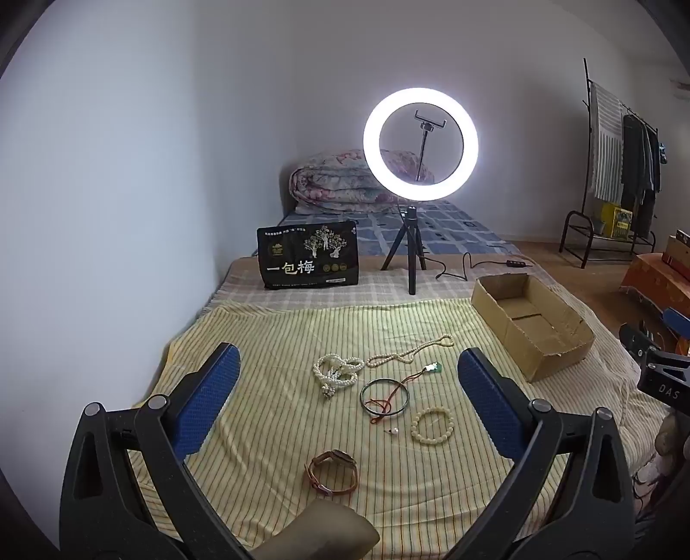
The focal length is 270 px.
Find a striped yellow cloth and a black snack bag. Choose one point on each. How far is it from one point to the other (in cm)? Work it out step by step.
Striped yellow cloth: pixel (255, 442), depth: about 27.2 cm
Black snack bag: pixel (307, 255), depth: about 61.3 cm
Difference in the image plane: about 25.5 cm
Depth difference = 61.3 - 27.2 = 34.1 cm
Total distance = sqrt(difference in the image plane^2 + depth difference^2) = sqrt(25.5^2 + 34.1^2) = 42.6 cm
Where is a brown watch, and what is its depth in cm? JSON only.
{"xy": [336, 455], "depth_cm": 24.9}
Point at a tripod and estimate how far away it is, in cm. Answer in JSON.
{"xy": [410, 226], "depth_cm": 60.9}
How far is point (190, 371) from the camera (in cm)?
36.5
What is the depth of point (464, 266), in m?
0.720
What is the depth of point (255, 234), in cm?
93.0
